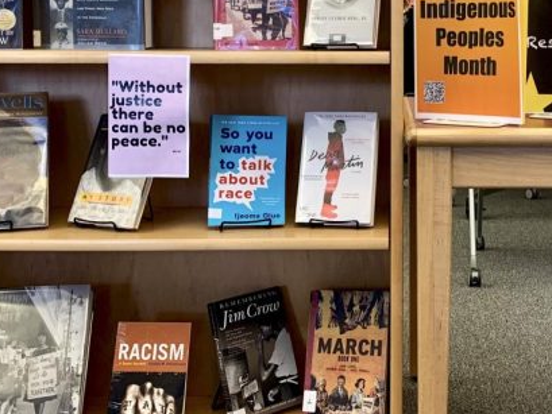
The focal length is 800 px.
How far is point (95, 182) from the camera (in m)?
1.572
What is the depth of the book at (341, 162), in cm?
158.9
